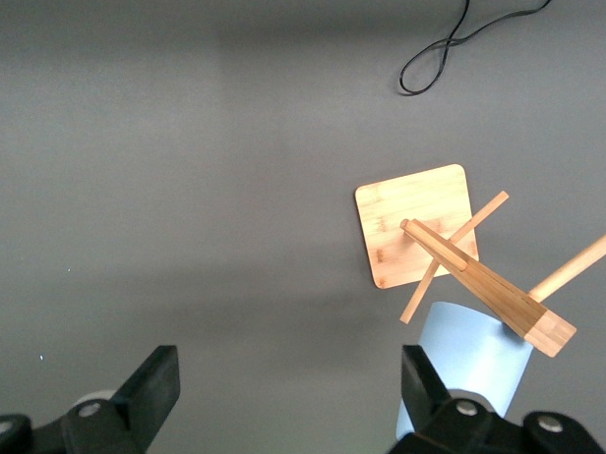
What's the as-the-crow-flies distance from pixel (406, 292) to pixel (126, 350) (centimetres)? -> 45.8
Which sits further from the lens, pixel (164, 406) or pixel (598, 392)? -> pixel (598, 392)
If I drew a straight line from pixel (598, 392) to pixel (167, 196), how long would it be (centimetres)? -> 75.7
